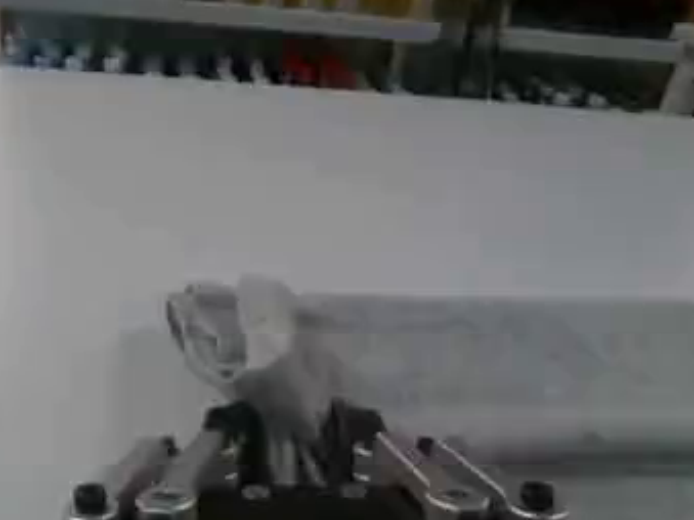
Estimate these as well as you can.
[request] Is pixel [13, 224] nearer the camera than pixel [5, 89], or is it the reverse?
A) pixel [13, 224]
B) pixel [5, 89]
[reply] A)
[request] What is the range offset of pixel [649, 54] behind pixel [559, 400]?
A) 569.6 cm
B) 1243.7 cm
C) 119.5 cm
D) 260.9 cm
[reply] C)
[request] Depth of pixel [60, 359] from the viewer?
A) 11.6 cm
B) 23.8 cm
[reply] B)
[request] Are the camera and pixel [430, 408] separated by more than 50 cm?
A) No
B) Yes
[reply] A)
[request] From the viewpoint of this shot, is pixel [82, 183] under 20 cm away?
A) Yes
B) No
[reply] B)
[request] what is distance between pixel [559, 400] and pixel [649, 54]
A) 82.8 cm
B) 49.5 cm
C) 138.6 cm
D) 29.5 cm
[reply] C)
